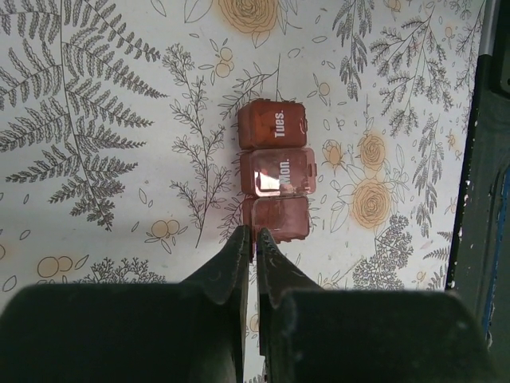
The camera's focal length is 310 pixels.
Please, the length of the red pill box @ (269, 124)? About 40 mm.
Quick check: width of the red pill box @ (269, 124)? Roughly 26 mm.
